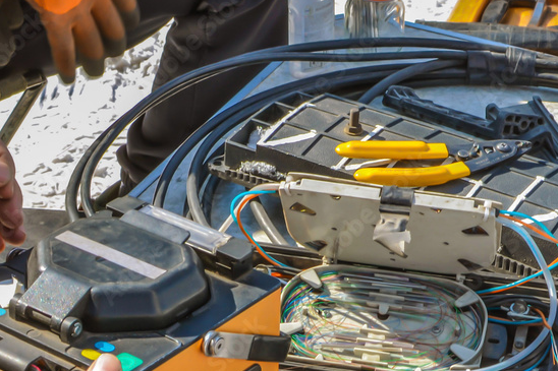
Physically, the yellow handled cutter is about 15.7 cm in length.
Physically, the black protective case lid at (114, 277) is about 11.2 cm in length.
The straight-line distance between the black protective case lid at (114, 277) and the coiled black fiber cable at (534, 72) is 62.2 cm.
